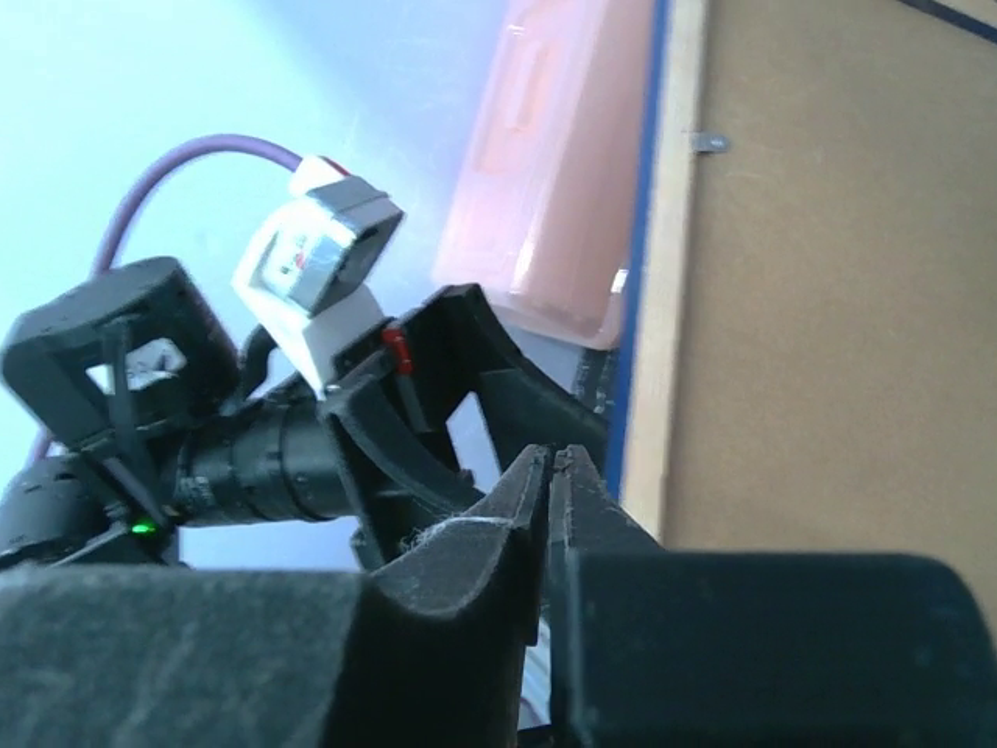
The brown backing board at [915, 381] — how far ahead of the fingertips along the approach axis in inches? 4
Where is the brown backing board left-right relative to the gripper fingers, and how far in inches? right 6
